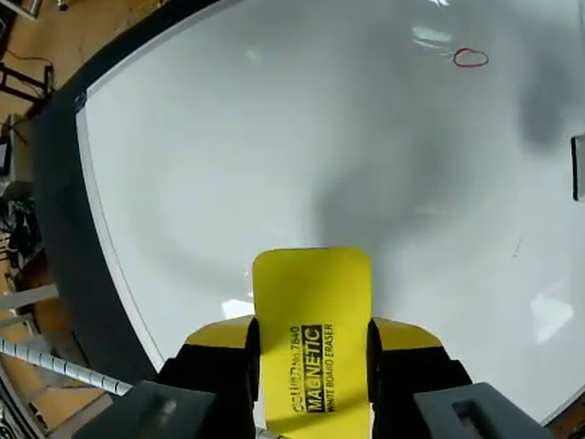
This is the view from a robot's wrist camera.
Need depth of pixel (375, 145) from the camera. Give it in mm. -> 192mm
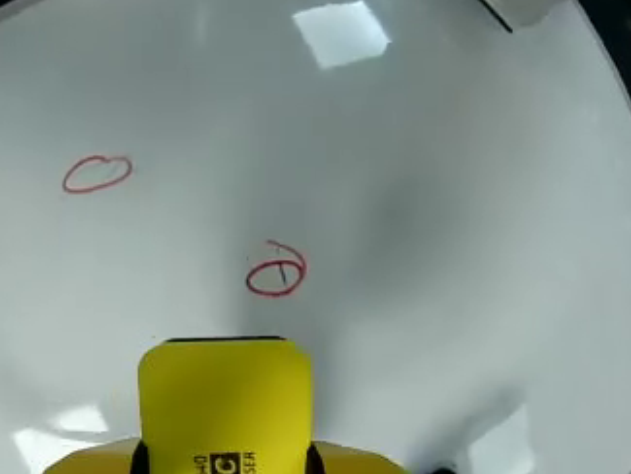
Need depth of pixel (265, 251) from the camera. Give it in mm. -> 211mm
